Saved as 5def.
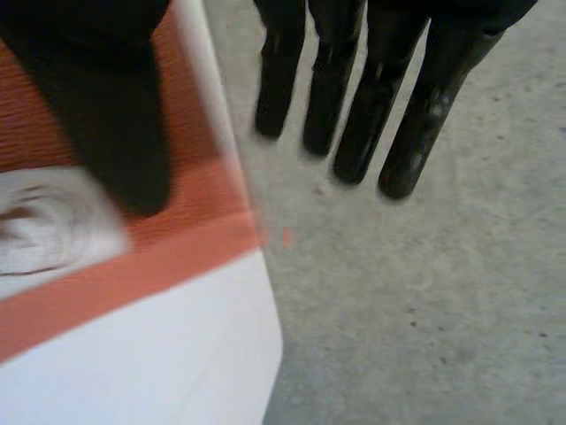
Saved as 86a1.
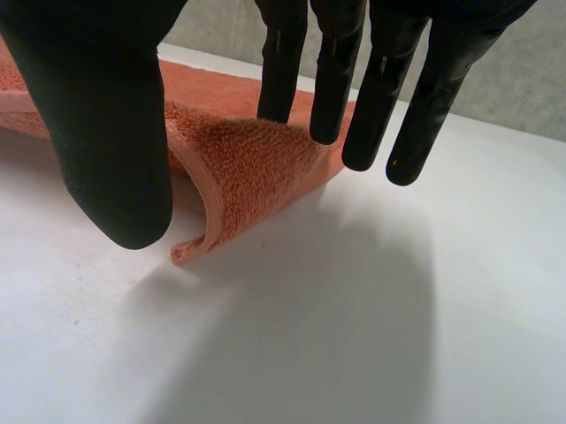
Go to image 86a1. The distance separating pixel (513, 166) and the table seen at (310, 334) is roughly thirty-seven centimetres.
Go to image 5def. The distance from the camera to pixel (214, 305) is thirty-seven centimetres.
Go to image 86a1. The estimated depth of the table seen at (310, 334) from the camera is eighteen centimetres.
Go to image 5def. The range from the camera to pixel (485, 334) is fifty-two centimetres.
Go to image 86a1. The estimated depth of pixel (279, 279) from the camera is twenty-one centimetres.
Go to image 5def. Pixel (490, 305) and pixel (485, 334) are five centimetres apart.
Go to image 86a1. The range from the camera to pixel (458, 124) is fifty-five centimetres.
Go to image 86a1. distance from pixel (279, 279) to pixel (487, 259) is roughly sixteen centimetres
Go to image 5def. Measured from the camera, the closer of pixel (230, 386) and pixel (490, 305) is pixel (230, 386).
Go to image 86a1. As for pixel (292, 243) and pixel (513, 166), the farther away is pixel (513, 166).
